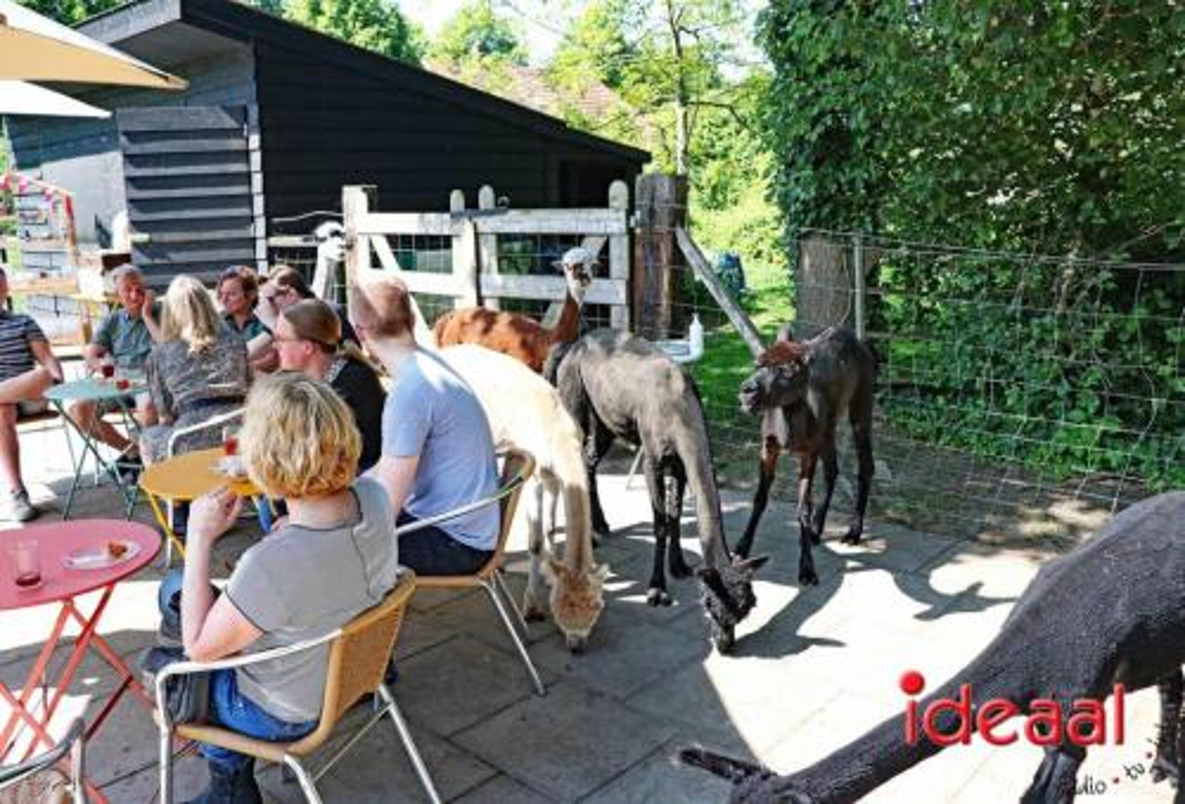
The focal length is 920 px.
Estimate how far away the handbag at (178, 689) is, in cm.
225.4
